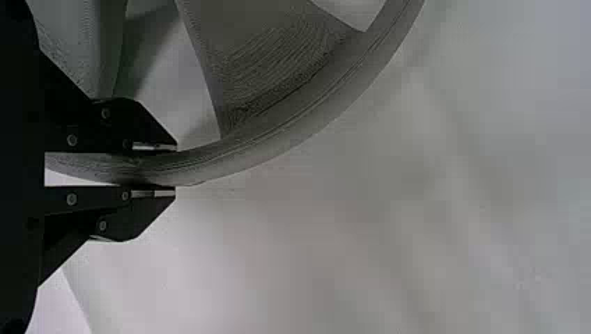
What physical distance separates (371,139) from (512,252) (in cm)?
10.3

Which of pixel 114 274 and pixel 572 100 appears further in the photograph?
pixel 114 274

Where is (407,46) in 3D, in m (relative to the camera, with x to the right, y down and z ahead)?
(0.065, -0.073, 0.176)

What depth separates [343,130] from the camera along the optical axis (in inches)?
7.08

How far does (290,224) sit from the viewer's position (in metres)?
0.182

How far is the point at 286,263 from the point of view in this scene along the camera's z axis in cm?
18.3

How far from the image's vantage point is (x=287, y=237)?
18.2 cm

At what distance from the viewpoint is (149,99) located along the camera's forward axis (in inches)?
7.49

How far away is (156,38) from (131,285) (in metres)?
0.159

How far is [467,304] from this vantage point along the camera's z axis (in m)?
0.174

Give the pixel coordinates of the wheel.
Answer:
[307,121]

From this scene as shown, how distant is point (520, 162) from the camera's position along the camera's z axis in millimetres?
170

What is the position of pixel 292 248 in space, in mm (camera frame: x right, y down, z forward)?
(-3, 48, 182)

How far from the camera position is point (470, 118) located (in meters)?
0.172

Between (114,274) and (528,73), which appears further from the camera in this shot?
(114,274)

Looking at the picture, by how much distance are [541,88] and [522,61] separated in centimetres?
1.8

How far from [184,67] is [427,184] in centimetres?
16.4

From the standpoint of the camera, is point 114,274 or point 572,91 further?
point 114,274
